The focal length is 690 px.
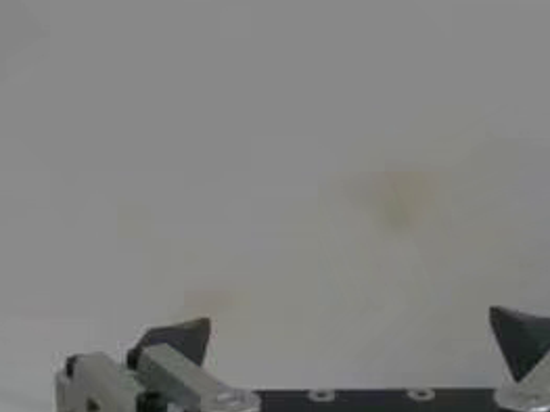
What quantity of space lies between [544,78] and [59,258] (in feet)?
1.850

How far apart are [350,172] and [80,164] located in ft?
0.930

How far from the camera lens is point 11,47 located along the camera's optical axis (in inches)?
28.76

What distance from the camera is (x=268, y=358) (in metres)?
0.750

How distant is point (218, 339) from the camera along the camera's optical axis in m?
0.744

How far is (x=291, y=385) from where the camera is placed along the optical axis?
75.3cm

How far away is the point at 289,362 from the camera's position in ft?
2.470

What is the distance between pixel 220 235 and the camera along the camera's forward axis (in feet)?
2.425

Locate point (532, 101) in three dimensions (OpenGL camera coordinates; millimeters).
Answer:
(293, 119, -759)

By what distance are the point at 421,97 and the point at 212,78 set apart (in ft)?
0.751

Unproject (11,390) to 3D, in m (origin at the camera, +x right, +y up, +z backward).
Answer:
(-0.263, -0.183, -0.720)

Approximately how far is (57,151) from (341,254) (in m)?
0.317

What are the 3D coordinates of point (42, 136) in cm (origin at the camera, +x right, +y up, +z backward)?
(-23.8, 7.2, -72.6)

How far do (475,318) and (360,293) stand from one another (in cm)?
13.6

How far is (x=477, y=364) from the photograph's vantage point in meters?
0.772

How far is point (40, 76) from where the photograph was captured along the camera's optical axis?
72.9cm

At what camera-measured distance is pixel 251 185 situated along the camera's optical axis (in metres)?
0.739

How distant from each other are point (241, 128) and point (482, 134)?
10.56 inches
